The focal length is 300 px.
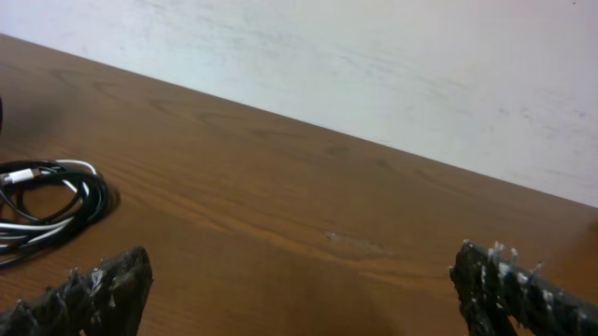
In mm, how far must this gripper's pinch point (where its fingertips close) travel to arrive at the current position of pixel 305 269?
222

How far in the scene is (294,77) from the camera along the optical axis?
56.9 centimetres

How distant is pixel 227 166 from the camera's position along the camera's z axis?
0.425m

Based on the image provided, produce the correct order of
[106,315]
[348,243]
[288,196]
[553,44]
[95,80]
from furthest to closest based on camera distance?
[95,80], [553,44], [288,196], [348,243], [106,315]

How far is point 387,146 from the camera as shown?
0.606m

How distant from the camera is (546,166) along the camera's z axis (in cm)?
58.2

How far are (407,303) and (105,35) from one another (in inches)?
27.36

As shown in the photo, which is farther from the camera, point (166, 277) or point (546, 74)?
point (546, 74)

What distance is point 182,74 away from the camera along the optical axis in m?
0.605

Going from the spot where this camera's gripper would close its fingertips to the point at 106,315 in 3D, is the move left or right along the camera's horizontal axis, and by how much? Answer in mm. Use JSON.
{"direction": "left", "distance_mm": 47}

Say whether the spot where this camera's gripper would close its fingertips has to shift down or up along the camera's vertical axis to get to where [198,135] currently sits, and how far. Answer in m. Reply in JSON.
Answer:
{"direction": "up", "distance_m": 0.083}

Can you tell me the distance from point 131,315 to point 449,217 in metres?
0.453

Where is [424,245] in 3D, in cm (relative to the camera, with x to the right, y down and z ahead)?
(16.1, 9.8, 37.8)

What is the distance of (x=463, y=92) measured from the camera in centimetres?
53.7

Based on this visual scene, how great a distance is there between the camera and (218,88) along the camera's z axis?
60.6cm

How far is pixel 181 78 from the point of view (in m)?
0.610

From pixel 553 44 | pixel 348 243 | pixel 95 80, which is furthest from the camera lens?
pixel 95 80

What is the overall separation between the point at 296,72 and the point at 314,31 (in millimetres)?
77

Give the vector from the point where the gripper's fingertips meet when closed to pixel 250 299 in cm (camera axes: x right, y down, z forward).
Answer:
(-4.0, 8.1, 17.0)

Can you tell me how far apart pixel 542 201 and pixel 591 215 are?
0.090 m

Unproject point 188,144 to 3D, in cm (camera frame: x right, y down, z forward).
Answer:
(-16.0, -3.3, 44.9)

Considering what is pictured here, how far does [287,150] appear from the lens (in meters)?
0.498

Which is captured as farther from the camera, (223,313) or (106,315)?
(223,313)

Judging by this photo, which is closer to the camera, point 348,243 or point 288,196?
point 348,243

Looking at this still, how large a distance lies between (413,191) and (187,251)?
0.349 m

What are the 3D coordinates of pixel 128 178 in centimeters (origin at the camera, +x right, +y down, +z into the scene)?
(-20.0, 1.4, 35.8)

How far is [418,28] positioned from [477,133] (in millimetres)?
228
